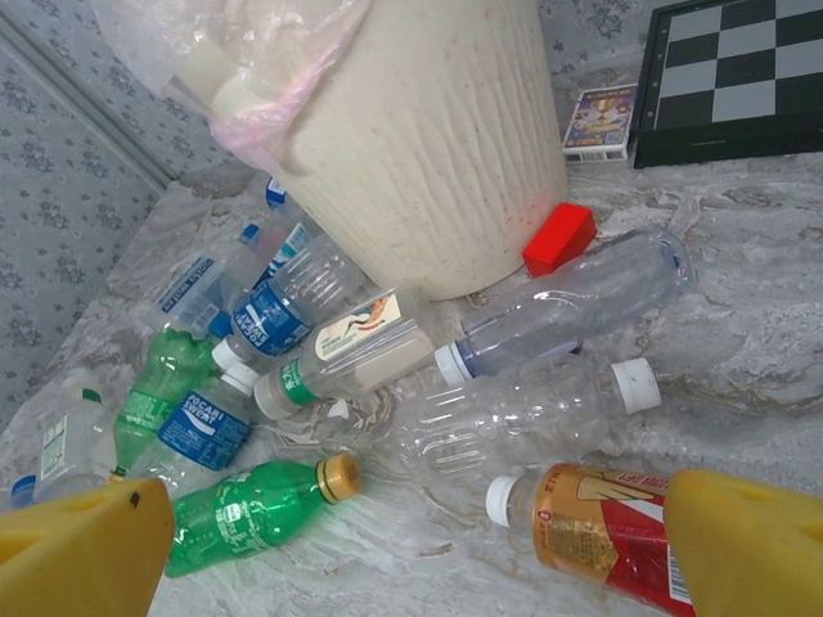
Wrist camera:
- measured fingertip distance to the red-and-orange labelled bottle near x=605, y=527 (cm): 19
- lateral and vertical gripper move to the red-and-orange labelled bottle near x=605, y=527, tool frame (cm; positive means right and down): [9, 13]
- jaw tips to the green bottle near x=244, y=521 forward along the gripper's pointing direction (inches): 7
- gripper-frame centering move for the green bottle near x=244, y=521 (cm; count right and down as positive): [-11, 20]
